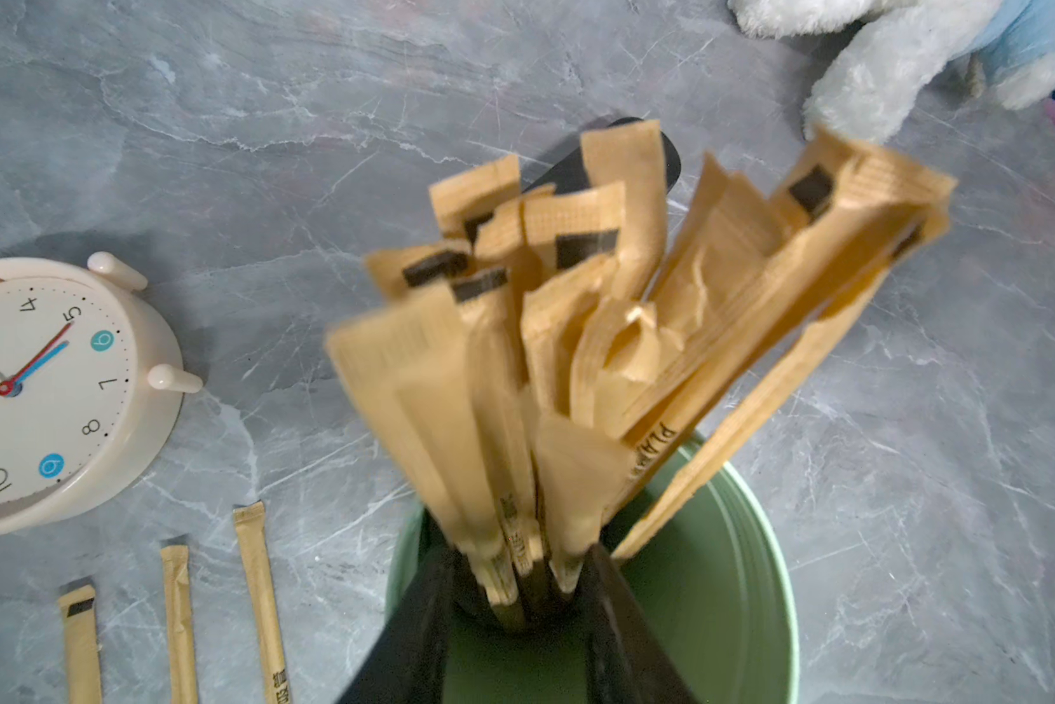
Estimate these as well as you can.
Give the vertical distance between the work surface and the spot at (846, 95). 1.6 inches.
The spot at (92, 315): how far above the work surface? 1.1 inches.
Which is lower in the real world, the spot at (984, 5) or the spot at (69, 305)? The spot at (69, 305).
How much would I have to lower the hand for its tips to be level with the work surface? 6.5 inches.
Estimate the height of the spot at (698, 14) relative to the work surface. 0.0 inches.
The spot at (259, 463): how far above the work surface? 0.0 inches.
